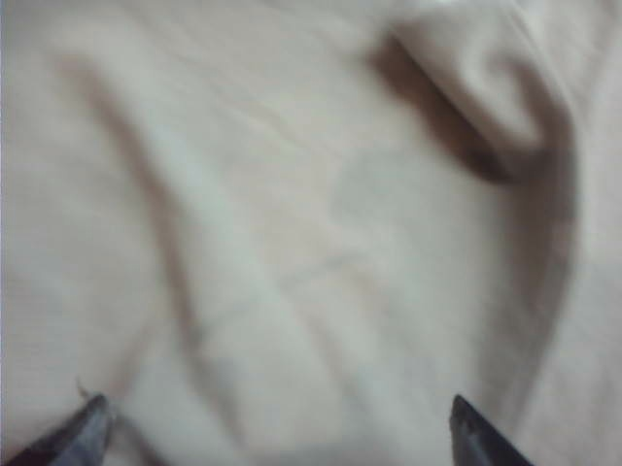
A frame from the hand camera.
I'm trying to tell which is farther from the camera, the spot at pixel (590,208) or the spot at pixel (267,436).
Answer:
spot at pixel (590,208)
By what amount is the spot at pixel (313,170) deeper than the spot at pixel (149,396) in inches?
Answer:
0.9
How far does the camera sit from the spot at pixel (231,324) in inches?
Answer:
5.5
Check: the spot at pixel (211,200) nearer than 2.2 inches to camera?
Answer:
no
what depth is the spot at pixel (304,273) at
Measure in inches.
Answer:
5.8
